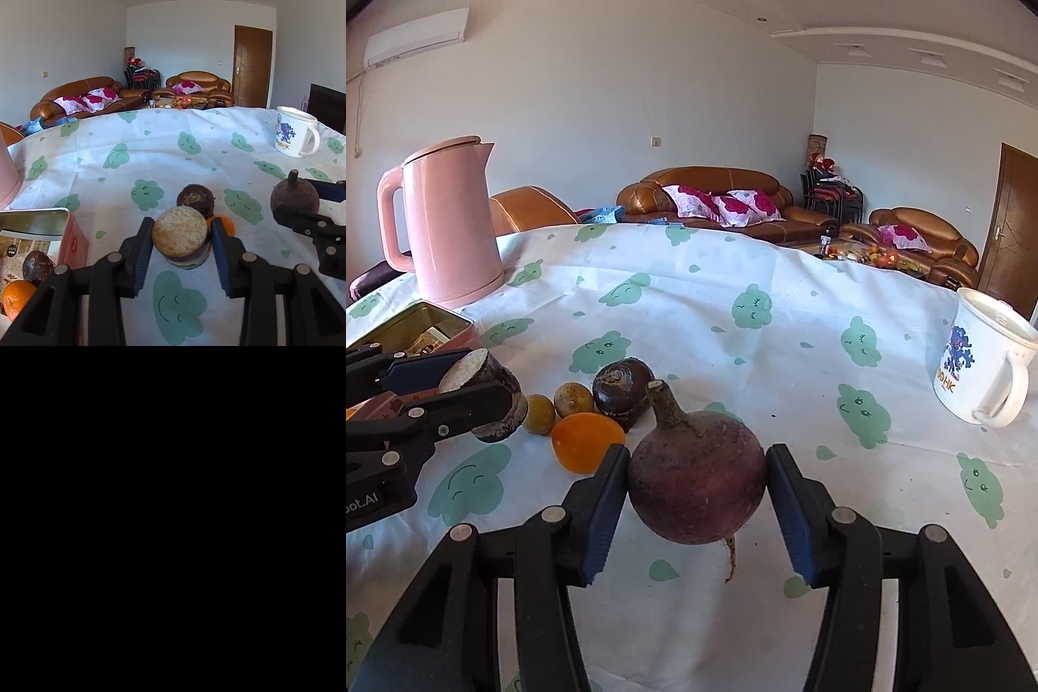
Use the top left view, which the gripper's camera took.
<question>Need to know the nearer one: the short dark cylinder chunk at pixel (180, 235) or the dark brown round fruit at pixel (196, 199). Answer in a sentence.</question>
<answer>Between the short dark cylinder chunk at pixel (180, 235) and the dark brown round fruit at pixel (196, 199), the one that comes first in depth is the short dark cylinder chunk.</answer>
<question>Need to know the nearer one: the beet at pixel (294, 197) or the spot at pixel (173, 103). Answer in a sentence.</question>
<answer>Between the beet at pixel (294, 197) and the spot at pixel (173, 103), the one that comes first in depth is the beet at pixel (294, 197).</answer>
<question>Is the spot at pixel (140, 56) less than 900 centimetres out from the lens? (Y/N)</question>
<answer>Y</answer>
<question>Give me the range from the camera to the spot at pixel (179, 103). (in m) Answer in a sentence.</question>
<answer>Looking through the camera, the spot at pixel (179, 103) is about 1.972 metres away.</answer>
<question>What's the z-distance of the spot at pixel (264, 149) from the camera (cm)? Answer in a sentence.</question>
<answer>Looking through the camera, the spot at pixel (264, 149) is about 36.9 centimetres away.</answer>
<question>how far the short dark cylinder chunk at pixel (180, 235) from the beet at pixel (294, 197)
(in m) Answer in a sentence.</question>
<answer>The Euclidean distance from the short dark cylinder chunk at pixel (180, 235) to the beet at pixel (294, 197) measures 0.103 metres.</answer>
